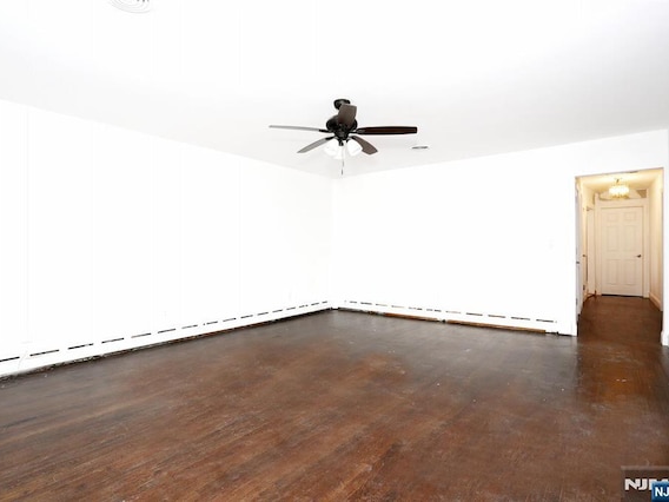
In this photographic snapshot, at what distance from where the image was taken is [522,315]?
566 cm

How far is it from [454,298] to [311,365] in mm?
3234

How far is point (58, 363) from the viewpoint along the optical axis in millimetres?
3864

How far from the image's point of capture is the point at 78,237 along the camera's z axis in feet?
13.2

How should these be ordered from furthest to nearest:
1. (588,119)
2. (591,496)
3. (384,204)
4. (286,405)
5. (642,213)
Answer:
(642,213)
(384,204)
(588,119)
(286,405)
(591,496)

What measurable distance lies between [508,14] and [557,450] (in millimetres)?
2661

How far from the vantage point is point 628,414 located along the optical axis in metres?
2.84

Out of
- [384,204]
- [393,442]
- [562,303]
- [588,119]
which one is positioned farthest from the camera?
[384,204]

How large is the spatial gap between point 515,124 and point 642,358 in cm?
291

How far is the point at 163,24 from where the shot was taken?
236cm

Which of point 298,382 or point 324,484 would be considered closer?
point 324,484

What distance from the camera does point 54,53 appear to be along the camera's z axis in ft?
8.72

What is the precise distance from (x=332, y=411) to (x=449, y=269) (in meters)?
4.07

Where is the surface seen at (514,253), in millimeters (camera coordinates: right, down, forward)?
(2682, 45, 5740)

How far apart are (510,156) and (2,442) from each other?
6456 millimetres

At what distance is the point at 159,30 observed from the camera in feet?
7.93

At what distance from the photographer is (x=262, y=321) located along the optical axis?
611 centimetres

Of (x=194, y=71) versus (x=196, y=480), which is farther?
(x=194, y=71)

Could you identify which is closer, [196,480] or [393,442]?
[196,480]

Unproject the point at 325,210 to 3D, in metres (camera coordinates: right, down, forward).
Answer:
(-0.19, -0.82, 7.53)

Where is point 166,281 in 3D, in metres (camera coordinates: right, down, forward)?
(-2.22, 0.40, 4.85)

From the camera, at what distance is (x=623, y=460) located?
7.29ft

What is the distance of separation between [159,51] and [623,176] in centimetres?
767
